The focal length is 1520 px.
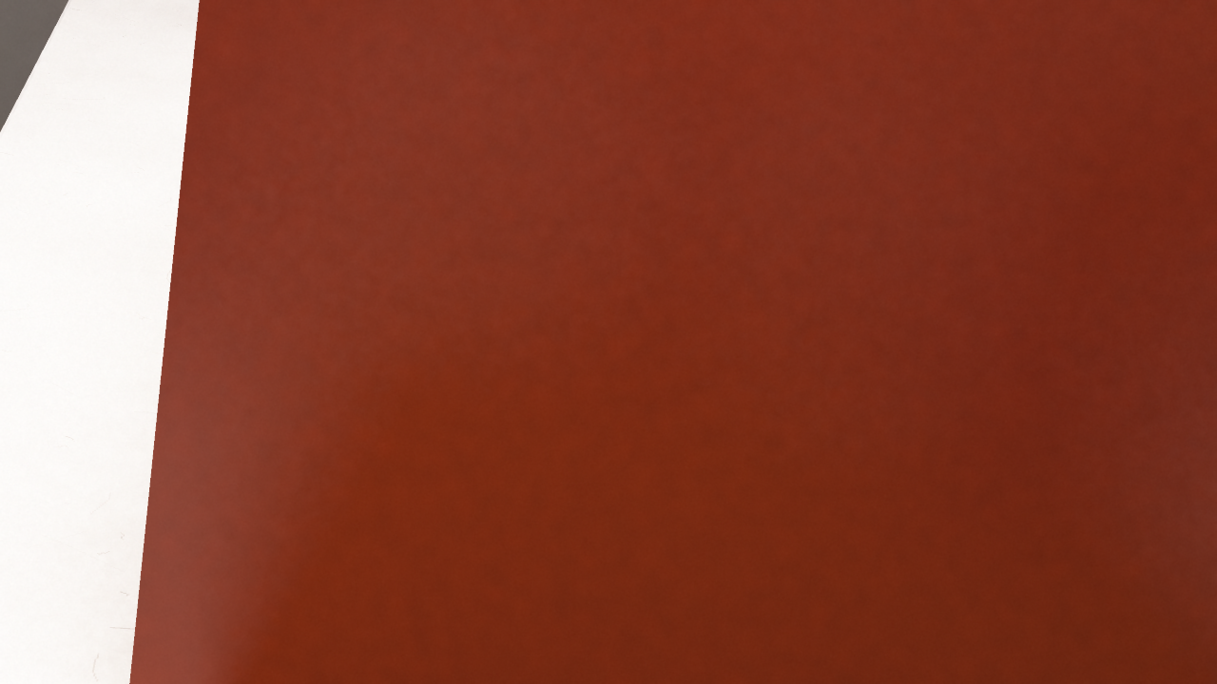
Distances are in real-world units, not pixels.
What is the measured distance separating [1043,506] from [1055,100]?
7.3 centimetres

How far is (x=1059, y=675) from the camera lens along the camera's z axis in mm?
280

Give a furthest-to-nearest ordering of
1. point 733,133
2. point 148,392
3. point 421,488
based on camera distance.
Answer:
point 148,392
point 421,488
point 733,133

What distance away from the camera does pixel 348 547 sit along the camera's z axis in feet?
0.886

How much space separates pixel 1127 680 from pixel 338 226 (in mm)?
165

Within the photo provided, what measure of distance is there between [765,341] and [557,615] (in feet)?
0.215

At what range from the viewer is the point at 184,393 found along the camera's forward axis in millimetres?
257

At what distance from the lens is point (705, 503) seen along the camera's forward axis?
265 mm

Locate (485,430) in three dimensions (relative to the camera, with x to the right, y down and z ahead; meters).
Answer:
(-0.021, 0.015, 0.259)

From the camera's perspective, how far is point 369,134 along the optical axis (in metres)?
0.237

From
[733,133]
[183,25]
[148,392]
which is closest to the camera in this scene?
[733,133]

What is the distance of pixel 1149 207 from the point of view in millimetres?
241

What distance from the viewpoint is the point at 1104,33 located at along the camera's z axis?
9.02 inches

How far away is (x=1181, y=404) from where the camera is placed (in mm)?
256

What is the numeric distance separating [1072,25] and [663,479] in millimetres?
100

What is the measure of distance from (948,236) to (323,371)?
0.105m

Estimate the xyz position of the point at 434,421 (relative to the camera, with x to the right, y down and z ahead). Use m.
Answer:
(-0.030, 0.014, 0.259)

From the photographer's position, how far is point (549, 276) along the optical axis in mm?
247

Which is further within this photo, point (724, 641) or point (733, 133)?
point (724, 641)

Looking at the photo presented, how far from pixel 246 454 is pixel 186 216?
4.4 cm

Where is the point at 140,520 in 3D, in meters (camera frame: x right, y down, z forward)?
(-0.109, 0.041, 0.352)

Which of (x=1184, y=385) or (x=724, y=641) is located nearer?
(x=1184, y=385)

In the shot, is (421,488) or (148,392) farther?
(148,392)
